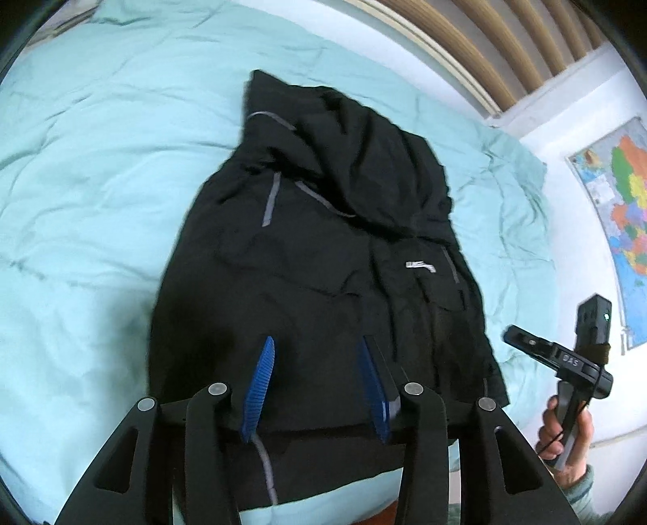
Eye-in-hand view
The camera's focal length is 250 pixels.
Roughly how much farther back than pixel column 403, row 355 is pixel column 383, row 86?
I'd say 31.8 centimetres.
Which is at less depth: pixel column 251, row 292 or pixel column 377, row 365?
I'd say pixel column 377, row 365.
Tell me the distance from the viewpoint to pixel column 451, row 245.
Depth: 41.8 centimetres.
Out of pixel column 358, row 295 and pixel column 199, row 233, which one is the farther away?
My answer is pixel column 358, row 295.
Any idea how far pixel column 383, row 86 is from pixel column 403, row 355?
Somewhere around 73.6 centimetres.
